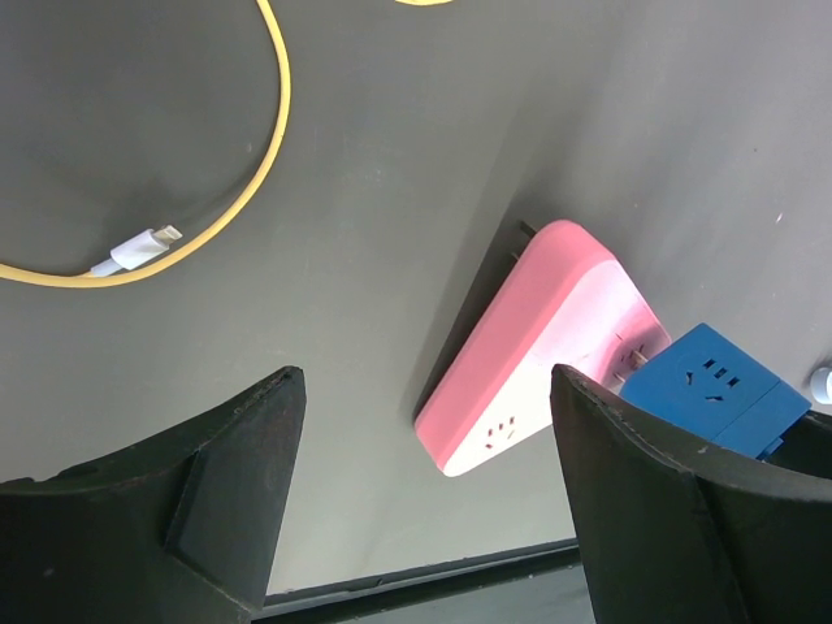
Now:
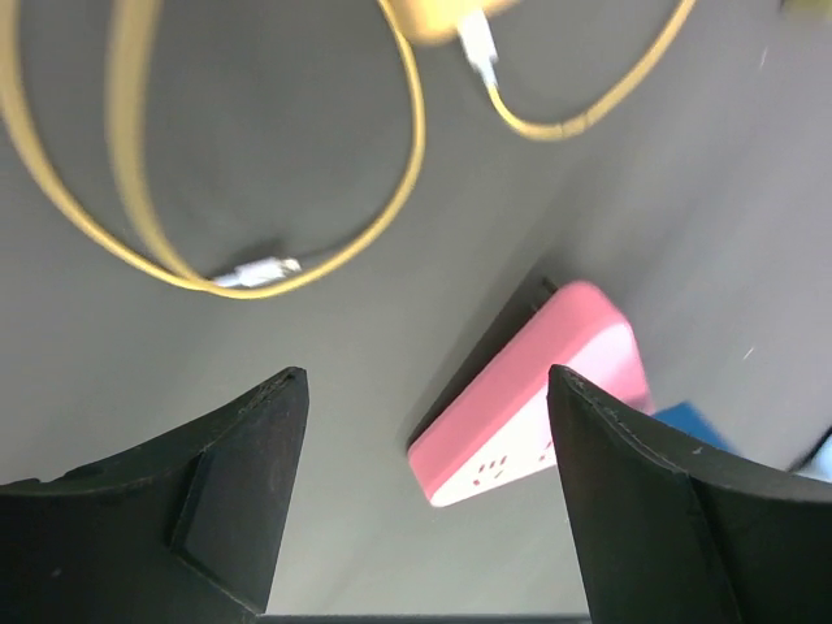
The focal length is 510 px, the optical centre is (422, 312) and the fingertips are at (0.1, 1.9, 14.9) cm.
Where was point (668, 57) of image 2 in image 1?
out of view
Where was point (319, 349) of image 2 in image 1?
[261, 324]
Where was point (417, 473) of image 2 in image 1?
[426, 445]
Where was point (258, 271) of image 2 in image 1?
[136, 249]
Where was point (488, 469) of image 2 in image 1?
[497, 432]
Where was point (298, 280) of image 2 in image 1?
[185, 249]
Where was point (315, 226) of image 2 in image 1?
[186, 181]
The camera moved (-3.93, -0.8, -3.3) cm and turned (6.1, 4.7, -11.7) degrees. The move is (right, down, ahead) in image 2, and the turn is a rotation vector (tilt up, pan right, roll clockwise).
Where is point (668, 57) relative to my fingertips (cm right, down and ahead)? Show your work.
Match in image 1: out of view, so can't triangulate
Depth: about 22.0 cm
Right of the camera: about 10.8 cm
Down from the camera: about -11.2 cm
Offset = (right, down, depth) - fingertips = (10.8, -11.2, 22.0) - (0.1, 1.9, 14.9) = (10.7, -13.1, 7.1) cm
Would the fingertips close on that exact spot? no
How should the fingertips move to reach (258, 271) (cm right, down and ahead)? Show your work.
Match in image 1: (136, 249)
Lens distortion: small
Without the rotation = (136, 249) rotated by (-6.1, -4.7, 11.7) degrees = (97, 239)
Parallax in x = 97 - 258 = -161 px
Pixels from centre = 97 - 422 = -325 px
Depth = (focal length * move right - pixels from centre * move ahead) / parallax = (510 * (-3.93) - (-325) * (-3.3)) / (-161) = (-2004.3 - 1072.5) / (-161) = -3076.8 / (-161) = 19.1 cm
Right of the camera = (x - centre x) * depth / focal length = (258 - 422) * 19.1 / 510 = -6.1 cm
Down from the camera = (y - centre y) * depth / focal length = (271 - 312) * 19.1 / 510 = -1.5 cm
Offset = (right, down, depth) - fingertips = (-6.1, -1.5, 19.1) - (0.1, 1.9, 14.9) = (-6.2, -3.4, 4.2) cm
Would the fingertips close on that exact spot? no
